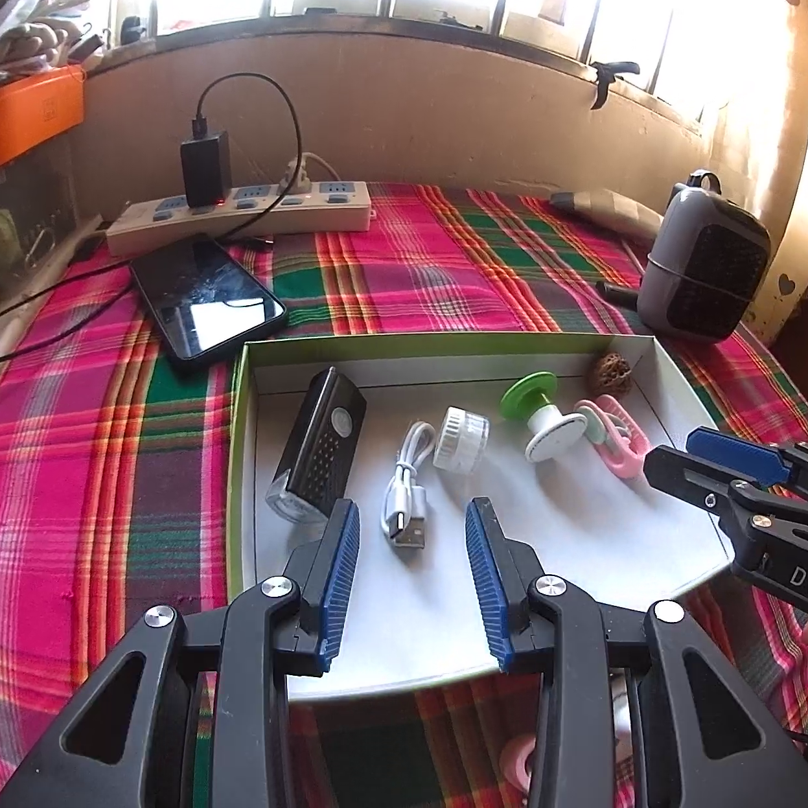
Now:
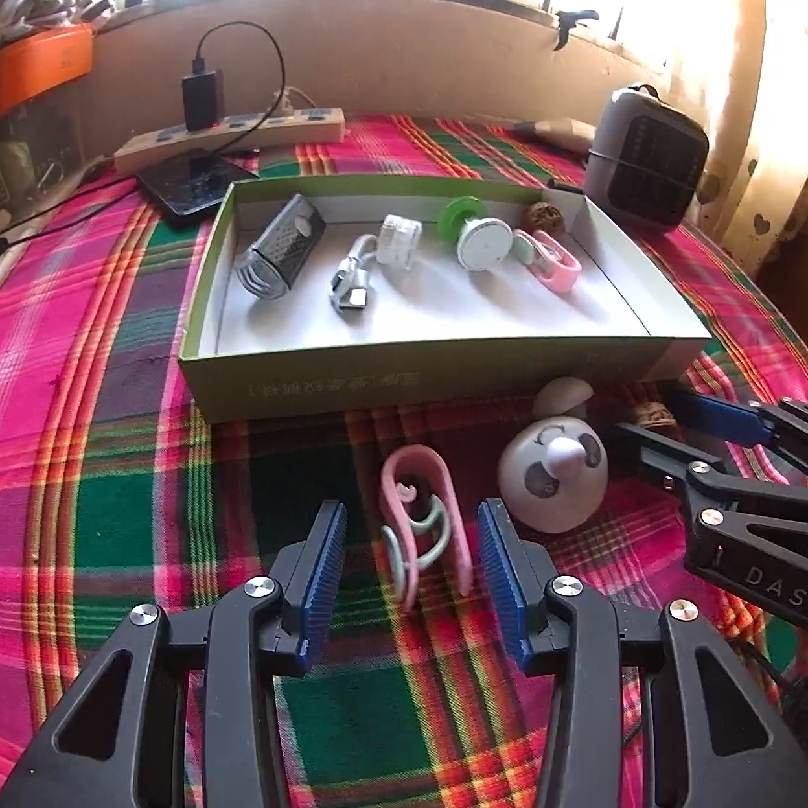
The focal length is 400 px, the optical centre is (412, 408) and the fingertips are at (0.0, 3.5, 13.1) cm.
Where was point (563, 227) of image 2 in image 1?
[630, 382]
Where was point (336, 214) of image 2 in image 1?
[377, 377]
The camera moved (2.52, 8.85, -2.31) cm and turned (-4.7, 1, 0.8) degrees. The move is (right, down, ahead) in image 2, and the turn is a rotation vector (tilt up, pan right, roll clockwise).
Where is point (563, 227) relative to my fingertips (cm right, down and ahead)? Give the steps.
In image 1: (630, 382)
Lens distortion: too large to triangulate
Estimated depth ≈ 23.7 cm
Right of the camera ≈ 10.2 cm
Down from the camera ≈ -12.2 cm
From the fingertips = (right, down, depth) - fingertips = (10.2, -12.2, 23.7) - (0.0, 3.5, 13.1) = (10.2, -15.7, 10.6) cm
Is that point where the fingertips would close? no
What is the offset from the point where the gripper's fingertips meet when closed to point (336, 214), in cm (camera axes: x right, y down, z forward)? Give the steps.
In image 1: (377, 377)
Lens distortion: too large to triangulate
Estimated depth ≈ 22.4 cm
Right of the camera ≈ -4.7 cm
Down from the camera ≈ -12.0 cm
From the fingertips = (right, down, depth) - fingertips = (-4.7, -12.0, 22.4) - (0.0, 3.5, 13.1) = (-4.7, -15.5, 9.3) cm
Is that point where the fingertips would close? no
